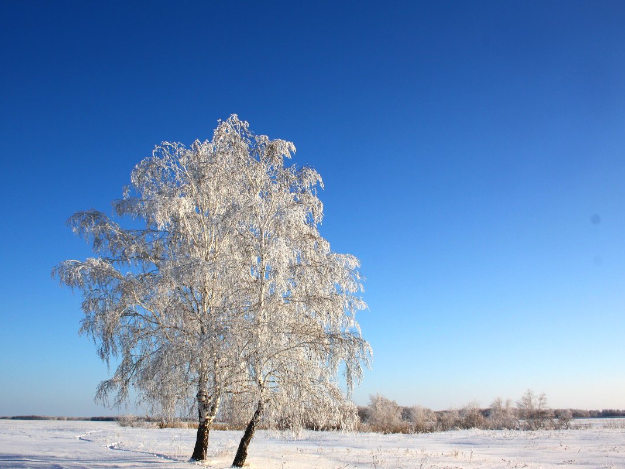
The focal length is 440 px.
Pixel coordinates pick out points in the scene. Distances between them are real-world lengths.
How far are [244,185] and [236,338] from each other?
592 cm

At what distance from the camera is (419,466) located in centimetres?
1551

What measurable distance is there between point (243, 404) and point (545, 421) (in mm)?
36844

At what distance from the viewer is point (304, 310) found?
14347 mm

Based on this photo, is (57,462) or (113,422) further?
(113,422)

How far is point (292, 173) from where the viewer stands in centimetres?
1604

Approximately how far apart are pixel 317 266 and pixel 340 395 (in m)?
4.11

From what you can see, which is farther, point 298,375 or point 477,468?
point 477,468

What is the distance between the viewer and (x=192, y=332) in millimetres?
13946

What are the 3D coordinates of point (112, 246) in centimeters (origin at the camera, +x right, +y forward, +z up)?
(-679, 1526, -42)

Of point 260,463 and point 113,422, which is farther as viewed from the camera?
point 113,422

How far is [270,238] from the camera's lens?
15.3 m

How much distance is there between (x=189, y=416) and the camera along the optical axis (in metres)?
14.1

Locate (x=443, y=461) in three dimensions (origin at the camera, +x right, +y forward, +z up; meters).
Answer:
(5.16, 17.41, -8.96)

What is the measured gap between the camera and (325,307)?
46.5 ft

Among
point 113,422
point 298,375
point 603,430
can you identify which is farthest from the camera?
point 113,422

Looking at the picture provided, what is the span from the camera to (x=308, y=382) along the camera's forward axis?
43.4ft

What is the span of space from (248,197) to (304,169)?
224 centimetres

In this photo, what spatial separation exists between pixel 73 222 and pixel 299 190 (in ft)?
25.1

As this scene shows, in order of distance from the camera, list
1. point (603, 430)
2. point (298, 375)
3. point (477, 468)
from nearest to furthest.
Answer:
point (298, 375)
point (477, 468)
point (603, 430)

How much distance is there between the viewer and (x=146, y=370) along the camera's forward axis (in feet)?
43.9

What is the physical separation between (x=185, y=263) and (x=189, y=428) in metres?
29.1

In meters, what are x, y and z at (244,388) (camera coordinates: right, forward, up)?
(-2.09, 13.76, -4.75)
